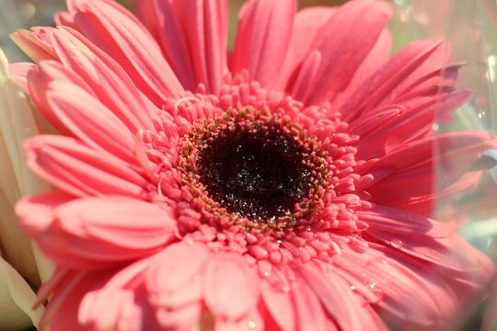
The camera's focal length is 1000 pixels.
<question>Need depth of the flower disc florets from the camera. Answer in centimeters. Digits only.</question>
<answer>21.6</answer>
<question>From this photo, how wide is the pink petal seen at (x=104, y=232), in centimeters? Digits only.</question>
<answer>1.1</answer>
<question>Grasp planning: width of the flower disc florets, in centimeters? Digits only.</question>
<answer>2.5</answer>
<question>i need the depth for the pink petal seen at (x=104, y=232)
Answer in centimeters. Digits only.</question>
<answer>15.6</answer>
<question>distance the flower disc florets seen at (x=254, y=168) and the pink petal seen at (x=104, y=232)
Answer in centimeters. Digits only.</question>
<answer>6.6</answer>
